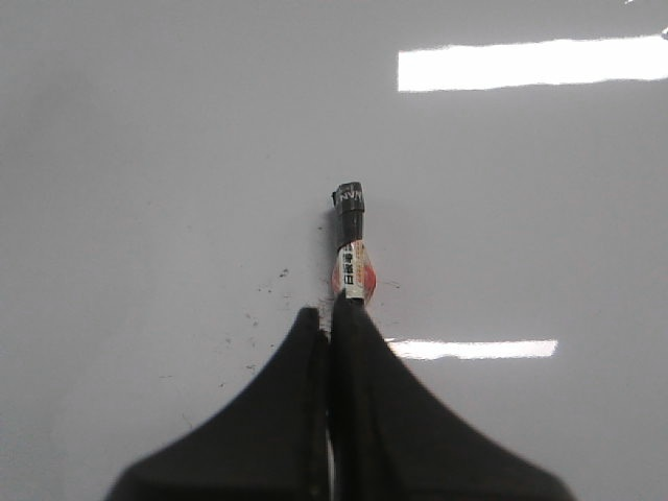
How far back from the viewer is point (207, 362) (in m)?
0.341

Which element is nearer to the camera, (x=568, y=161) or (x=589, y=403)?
(x=589, y=403)

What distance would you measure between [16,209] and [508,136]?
0.364m

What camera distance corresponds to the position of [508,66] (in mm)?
399

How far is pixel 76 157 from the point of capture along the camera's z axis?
0.383 m

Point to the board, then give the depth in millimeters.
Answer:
(157,158), 383 millimeters

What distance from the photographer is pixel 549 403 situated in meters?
0.330

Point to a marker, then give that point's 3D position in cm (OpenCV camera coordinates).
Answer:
(350, 245), at (0.8, 1.0, 27.8)

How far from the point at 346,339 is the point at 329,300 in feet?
0.812

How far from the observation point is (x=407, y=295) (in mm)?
352

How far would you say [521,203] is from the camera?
14.52 inches

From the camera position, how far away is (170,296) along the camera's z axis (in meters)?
0.354

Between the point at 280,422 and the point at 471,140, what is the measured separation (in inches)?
13.46

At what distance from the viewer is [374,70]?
1.311 ft

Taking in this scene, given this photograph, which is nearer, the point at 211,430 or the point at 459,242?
the point at 211,430

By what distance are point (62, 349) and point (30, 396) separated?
0.112 ft

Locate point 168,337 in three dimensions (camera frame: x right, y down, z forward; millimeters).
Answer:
(-112, 74, 346)

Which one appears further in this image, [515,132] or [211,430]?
[515,132]

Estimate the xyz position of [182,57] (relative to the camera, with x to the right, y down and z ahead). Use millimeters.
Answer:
(-120, -133, 405)
